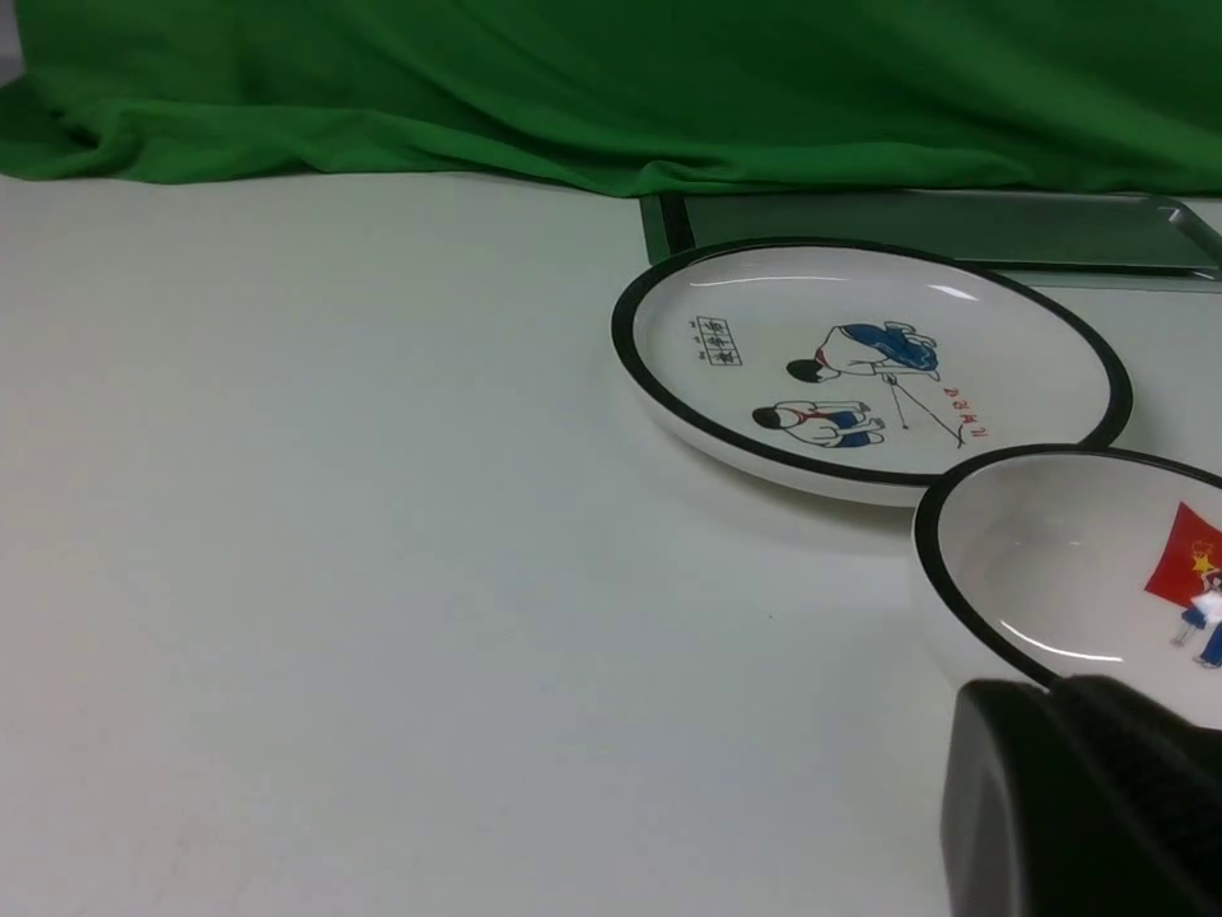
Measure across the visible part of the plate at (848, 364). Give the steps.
Physical span ≈ 18.5 cm
Edges: (613, 332), (1129, 415)
Apparent span = sqrt((1129 - 613)^2 + (415 - 332)^2) = 523 px
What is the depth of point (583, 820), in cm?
27.5
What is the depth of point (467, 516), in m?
0.372
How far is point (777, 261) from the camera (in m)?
0.506
